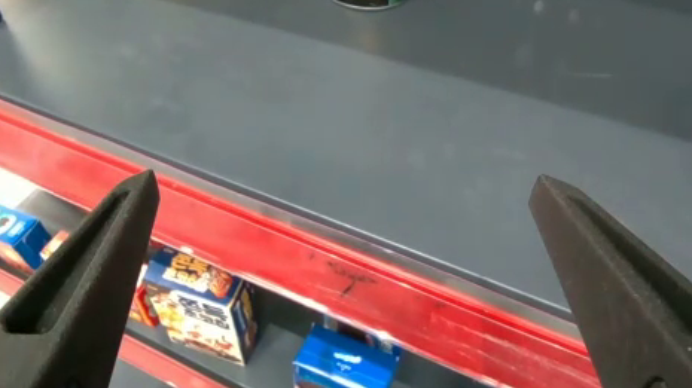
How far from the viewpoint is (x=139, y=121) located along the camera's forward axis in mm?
303

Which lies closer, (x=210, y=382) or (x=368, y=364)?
(x=368, y=364)

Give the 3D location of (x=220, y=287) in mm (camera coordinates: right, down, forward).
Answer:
(-126, 95, 484)

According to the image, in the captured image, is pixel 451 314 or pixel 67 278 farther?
pixel 451 314

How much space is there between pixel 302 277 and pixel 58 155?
176mm

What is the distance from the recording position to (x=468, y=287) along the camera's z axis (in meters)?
0.256

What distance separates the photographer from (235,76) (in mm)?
335

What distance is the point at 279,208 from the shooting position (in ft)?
0.886

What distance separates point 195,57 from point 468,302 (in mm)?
247

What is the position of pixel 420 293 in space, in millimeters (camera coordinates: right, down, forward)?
(40, 54, 268)

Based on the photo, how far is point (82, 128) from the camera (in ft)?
0.960

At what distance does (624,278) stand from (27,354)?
0.326ft

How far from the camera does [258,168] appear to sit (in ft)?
0.939

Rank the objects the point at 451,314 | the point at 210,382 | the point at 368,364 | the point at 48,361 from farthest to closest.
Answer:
the point at 210,382 → the point at 368,364 → the point at 451,314 → the point at 48,361

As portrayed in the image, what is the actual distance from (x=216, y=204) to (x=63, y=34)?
0.637 ft

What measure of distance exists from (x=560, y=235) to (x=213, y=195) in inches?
8.22

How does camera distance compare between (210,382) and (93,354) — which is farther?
(210,382)

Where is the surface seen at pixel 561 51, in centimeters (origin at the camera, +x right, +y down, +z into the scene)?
(16.2, -10.8, 38.1)

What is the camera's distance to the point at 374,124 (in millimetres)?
317

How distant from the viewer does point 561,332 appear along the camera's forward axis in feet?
0.815

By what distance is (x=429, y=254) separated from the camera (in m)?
0.261

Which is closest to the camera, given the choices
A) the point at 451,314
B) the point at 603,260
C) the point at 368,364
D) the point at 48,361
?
the point at 48,361

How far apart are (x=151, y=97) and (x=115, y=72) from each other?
0.039m
